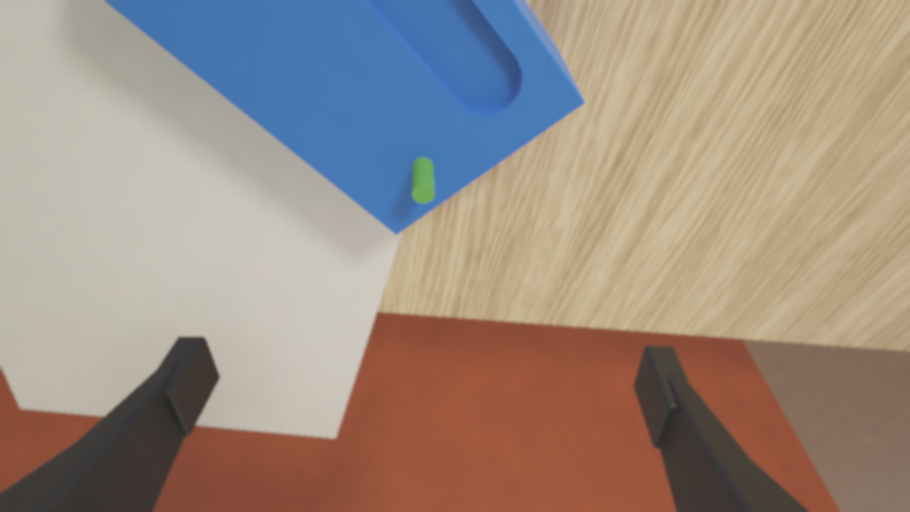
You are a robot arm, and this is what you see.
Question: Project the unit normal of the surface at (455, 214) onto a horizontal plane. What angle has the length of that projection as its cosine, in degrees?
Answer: approximately 90°

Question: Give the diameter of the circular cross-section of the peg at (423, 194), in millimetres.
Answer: approximately 7 millimetres

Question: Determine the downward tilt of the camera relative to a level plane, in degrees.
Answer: approximately 47°

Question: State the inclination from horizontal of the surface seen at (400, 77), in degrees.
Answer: approximately 0°

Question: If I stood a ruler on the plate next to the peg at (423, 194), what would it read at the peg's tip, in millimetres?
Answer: approximately 16 millimetres

